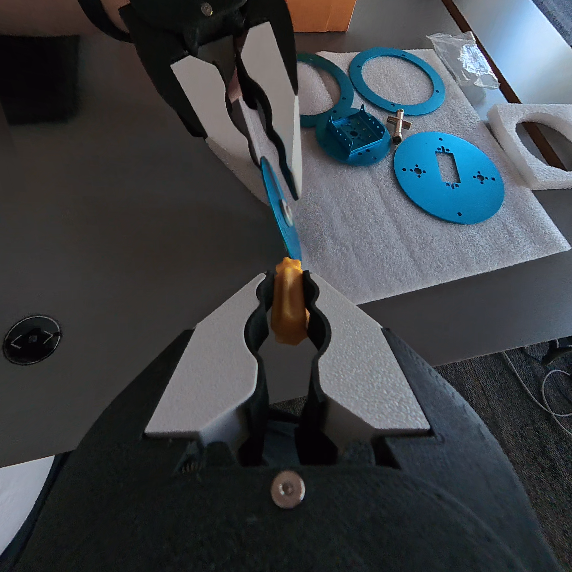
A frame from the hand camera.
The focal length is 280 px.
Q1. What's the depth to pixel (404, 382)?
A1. Maybe 7.3 cm.

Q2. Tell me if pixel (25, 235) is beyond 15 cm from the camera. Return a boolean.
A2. true

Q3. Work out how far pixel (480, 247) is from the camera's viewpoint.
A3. Depth: 25.8 cm.

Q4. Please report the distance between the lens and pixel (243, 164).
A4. Roughly 19.0 cm.

